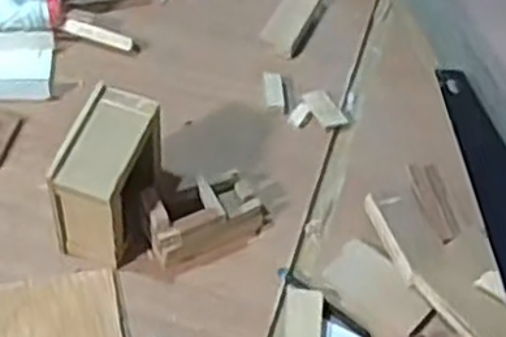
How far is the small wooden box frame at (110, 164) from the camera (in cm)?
71.7
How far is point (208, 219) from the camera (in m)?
0.71
